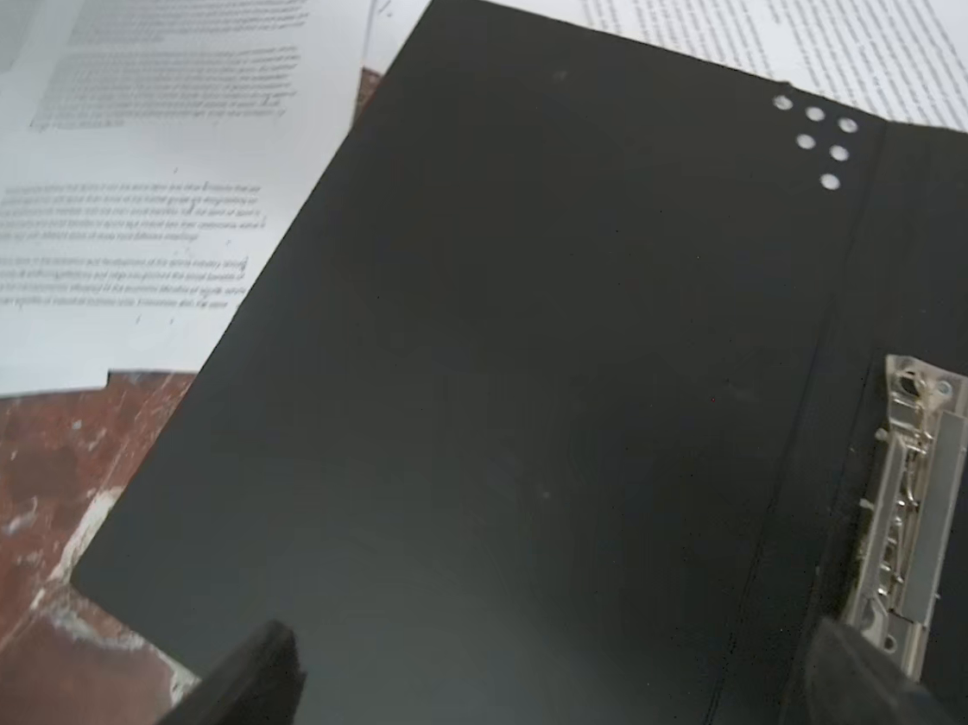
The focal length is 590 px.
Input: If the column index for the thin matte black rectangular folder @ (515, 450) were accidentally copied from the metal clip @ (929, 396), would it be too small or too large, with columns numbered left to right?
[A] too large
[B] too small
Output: [A]
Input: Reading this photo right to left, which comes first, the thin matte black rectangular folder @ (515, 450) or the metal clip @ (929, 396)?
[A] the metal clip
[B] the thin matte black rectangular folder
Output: [A]
